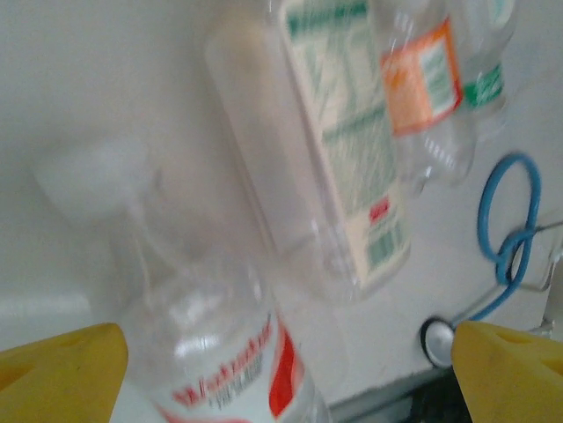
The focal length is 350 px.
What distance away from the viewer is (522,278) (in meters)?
0.41

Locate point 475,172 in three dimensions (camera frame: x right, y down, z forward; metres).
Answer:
(0.181, -0.036, 0.322)

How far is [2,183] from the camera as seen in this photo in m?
0.12

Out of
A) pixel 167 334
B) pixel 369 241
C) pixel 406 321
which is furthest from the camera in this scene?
pixel 406 321

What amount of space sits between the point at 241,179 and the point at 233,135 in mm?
22

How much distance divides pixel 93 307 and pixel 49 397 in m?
0.09

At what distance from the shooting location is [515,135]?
14.17 inches

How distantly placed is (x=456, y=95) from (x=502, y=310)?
0.36 m

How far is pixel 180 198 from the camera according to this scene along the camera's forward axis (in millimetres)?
160

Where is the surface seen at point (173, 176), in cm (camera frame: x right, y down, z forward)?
(-4.9, -1.5, 15.6)

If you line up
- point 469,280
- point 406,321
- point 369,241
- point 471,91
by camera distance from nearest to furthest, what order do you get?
point 369,241 → point 471,91 → point 406,321 → point 469,280

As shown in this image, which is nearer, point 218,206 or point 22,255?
point 22,255

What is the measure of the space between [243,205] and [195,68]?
0.07 metres

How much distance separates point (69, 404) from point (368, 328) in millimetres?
230

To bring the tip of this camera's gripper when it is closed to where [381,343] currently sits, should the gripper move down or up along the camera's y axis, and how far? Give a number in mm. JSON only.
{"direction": "down", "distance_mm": 73}

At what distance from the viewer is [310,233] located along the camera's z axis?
13.2 centimetres

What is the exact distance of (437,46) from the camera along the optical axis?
0.16 metres

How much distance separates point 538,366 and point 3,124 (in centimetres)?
16.6

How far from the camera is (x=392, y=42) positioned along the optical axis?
0.15m

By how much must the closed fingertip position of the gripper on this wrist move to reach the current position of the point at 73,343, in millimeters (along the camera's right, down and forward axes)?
(-49, -5, -15)

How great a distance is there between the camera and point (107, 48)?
13.2 centimetres

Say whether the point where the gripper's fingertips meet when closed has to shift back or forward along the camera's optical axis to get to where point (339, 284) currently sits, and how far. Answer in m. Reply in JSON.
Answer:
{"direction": "forward", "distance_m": 0.053}

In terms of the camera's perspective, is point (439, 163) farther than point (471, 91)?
No

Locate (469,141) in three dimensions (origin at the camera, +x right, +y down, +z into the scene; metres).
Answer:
(0.105, -0.039, 0.192)

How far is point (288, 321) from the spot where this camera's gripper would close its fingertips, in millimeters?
125

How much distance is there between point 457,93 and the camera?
17.4 cm

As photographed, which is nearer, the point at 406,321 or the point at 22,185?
the point at 22,185
